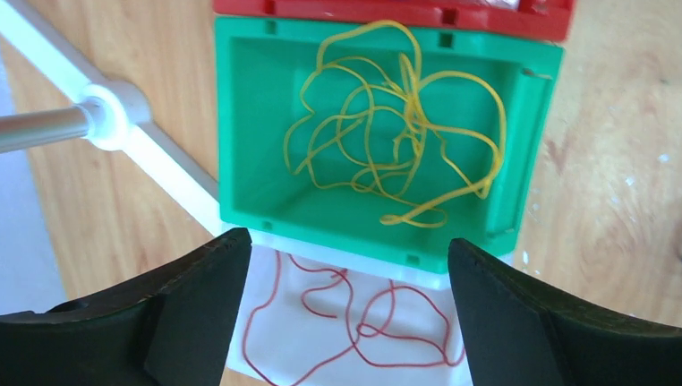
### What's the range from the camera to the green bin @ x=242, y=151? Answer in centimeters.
23.7

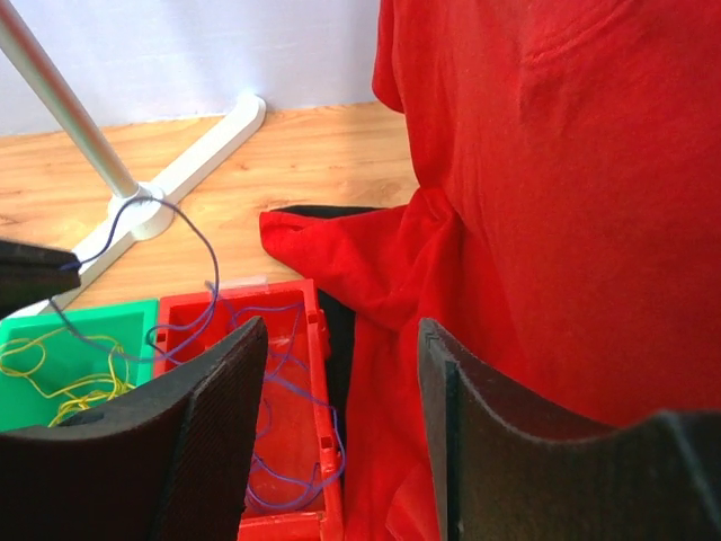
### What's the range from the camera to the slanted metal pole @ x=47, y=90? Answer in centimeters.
36.1

